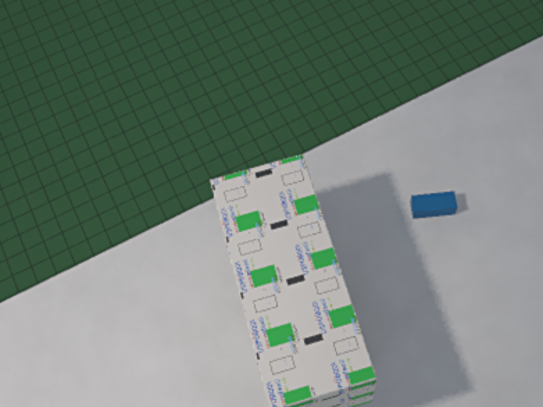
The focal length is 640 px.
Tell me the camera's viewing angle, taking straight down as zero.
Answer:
about 27°
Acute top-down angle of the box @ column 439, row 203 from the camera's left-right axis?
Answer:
about 4°
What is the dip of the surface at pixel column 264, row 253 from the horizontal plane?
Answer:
about 0°
